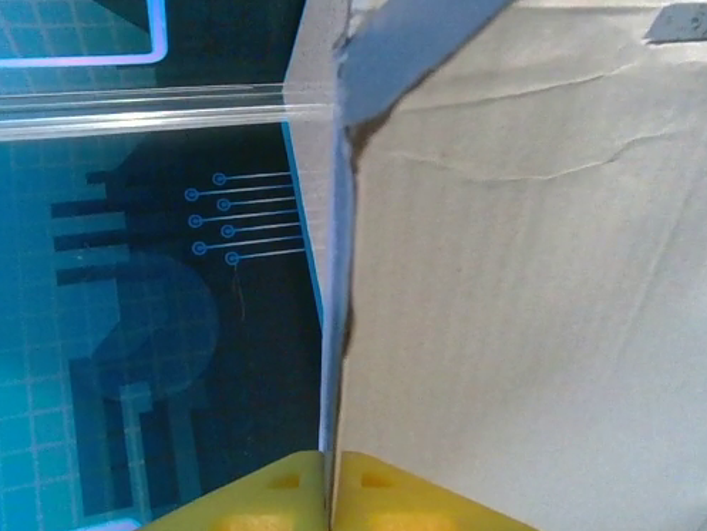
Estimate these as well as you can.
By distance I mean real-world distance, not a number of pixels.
A straight line from pixel (98, 315) to pixel (310, 140) would be 32 centimetres long.
Pixel (185, 413) lies at roughly 64 centimetres from the camera.
The range from the camera to pixel (98, 315) is 65 centimetres.
In camera coordinates, pixel (17, 395) has a depth of 60 centimetres.
